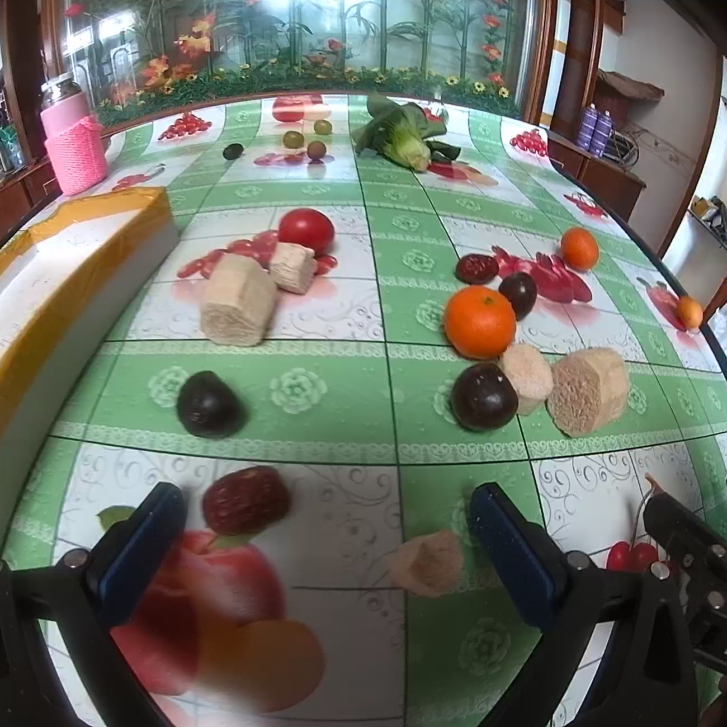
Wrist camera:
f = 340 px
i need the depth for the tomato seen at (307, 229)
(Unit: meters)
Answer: 0.177 meters.
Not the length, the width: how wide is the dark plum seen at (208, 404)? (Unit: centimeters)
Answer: 2.7 centimeters.
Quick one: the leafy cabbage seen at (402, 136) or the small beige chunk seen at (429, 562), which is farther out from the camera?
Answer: The leafy cabbage.
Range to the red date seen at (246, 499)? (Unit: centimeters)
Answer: 10.0 centimeters.
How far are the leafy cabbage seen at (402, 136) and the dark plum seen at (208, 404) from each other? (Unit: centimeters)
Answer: 33.4 centimeters.
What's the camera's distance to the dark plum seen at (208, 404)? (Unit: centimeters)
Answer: 11.7 centimeters.
